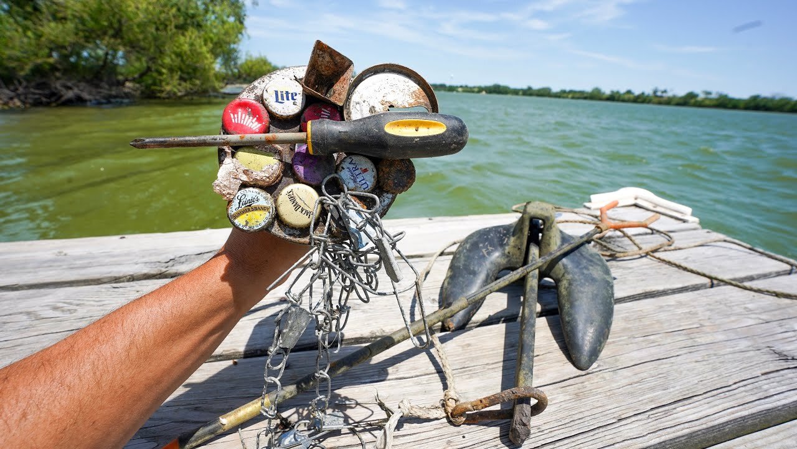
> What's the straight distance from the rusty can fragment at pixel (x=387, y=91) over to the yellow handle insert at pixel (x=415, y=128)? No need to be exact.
approximately 44 millimeters
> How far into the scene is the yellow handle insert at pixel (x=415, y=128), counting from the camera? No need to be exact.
approximately 286 millimeters
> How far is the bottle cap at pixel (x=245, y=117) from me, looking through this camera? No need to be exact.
approximately 301 millimeters
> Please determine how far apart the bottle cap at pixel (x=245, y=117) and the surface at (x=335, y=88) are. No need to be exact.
approximately 64 millimeters
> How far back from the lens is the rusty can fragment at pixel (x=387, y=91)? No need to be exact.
approximately 312 millimeters
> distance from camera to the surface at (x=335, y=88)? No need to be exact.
approximately 307 millimeters
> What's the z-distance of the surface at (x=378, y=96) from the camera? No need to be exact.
approximately 309 millimeters
